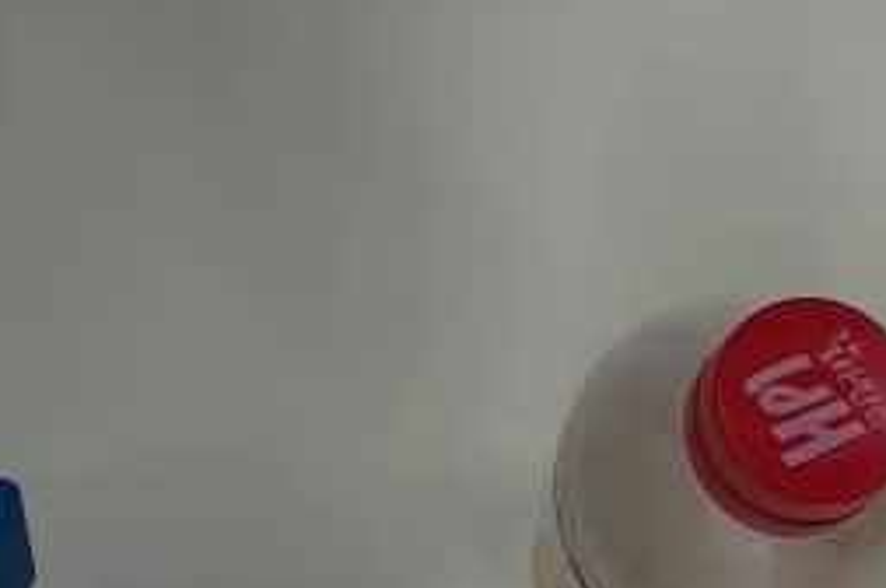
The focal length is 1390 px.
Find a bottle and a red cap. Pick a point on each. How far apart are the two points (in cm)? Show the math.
Bottle: pixel (695, 505), depth: about 21.8 cm
Red cap: pixel (793, 414), depth: about 19.2 cm
Gap across the image: about 2.3 cm
Depth gap = 21.8 - 19.2 = 2.6 cm
Total distance = sqrt(gap across the image^2 + depth gap^2) = sqrt(2.3^2 + 2.6^2) = 3.5 cm
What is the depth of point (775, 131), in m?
0.450
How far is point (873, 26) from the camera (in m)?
0.469
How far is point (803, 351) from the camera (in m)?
0.196
